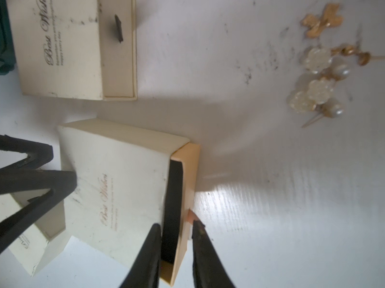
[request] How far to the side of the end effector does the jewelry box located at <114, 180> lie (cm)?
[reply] 3.9 cm to the left
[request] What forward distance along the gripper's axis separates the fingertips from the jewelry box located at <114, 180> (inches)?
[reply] 0.9 in
